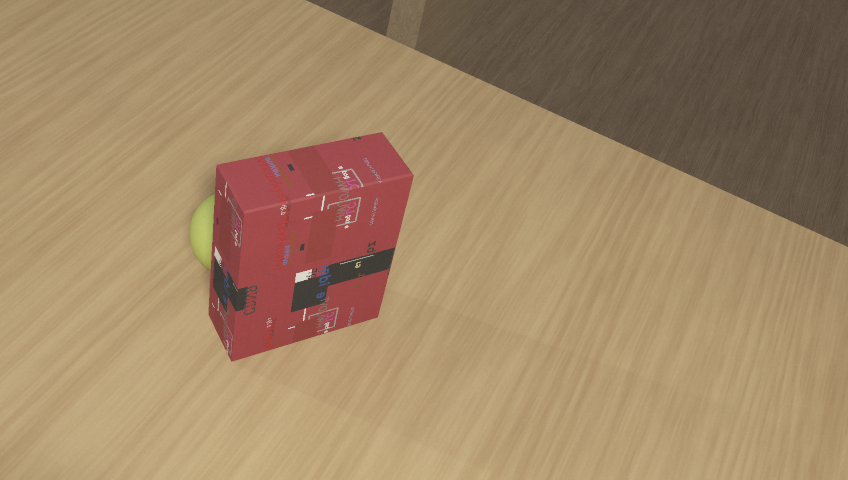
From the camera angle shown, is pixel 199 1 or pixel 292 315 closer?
pixel 292 315

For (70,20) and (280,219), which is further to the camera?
(70,20)

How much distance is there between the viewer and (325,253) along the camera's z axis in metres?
0.375

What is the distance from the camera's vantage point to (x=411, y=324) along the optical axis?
431mm

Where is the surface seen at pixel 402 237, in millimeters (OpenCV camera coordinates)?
(-11, -1, 470)

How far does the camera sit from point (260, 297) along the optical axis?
37.4cm

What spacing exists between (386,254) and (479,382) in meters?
0.073

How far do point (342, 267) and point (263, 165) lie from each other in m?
0.059

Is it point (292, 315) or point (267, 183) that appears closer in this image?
point (267, 183)

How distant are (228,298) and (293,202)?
0.059 m

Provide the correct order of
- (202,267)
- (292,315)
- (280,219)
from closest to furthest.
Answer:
(280,219), (292,315), (202,267)

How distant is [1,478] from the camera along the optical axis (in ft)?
1.117

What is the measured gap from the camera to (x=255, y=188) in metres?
0.343

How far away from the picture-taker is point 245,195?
340mm

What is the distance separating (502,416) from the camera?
404 mm

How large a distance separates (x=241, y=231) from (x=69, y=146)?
17.5cm

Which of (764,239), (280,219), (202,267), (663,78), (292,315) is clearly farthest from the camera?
(663,78)

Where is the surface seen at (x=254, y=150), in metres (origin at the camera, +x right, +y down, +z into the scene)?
(-0.090, -0.048, 0.494)

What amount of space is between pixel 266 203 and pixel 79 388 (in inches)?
4.50

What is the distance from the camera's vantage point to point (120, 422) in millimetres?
366

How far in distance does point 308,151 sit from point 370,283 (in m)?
0.072

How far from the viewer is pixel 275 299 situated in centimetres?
38.0

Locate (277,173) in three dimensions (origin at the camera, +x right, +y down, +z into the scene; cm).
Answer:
(-5.5, -2.5, 35.1)
